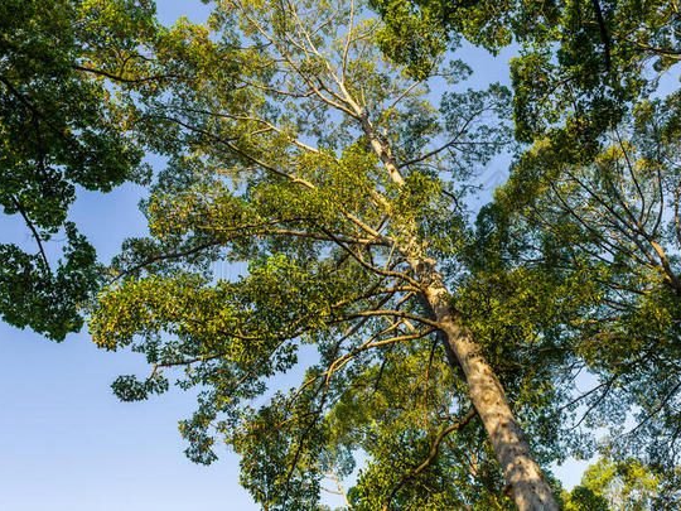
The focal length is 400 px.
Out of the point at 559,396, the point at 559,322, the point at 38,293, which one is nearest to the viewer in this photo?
the point at 38,293

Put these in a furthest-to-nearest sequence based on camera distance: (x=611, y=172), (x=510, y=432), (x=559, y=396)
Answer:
(x=611, y=172), (x=559, y=396), (x=510, y=432)

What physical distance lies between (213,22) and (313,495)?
16.5 m

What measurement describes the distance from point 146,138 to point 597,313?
583 inches

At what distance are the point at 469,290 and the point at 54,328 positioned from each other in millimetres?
8364

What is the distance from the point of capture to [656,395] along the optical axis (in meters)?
12.5

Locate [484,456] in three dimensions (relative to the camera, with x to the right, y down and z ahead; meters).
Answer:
(5.36, 7.44, 14.93)

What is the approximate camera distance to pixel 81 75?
942 centimetres

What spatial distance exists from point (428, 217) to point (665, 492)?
1068 centimetres

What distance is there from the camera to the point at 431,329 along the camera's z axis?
28.5 ft

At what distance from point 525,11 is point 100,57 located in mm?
9243

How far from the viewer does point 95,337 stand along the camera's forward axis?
7.36m

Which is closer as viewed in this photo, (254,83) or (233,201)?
(233,201)

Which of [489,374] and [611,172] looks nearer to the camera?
[489,374]

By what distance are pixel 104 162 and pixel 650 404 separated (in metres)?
15.8

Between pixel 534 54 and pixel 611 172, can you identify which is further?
pixel 611 172

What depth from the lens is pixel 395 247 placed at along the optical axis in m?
8.75

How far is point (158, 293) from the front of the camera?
7.33m

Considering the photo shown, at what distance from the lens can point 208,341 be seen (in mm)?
7246

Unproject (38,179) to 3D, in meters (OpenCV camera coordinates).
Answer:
(-5.69, -1.42, 7.55)

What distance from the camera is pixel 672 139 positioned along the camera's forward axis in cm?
1271

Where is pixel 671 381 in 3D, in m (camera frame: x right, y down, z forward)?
(9.61, 3.66, 11.70)

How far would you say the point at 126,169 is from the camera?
8.34 metres
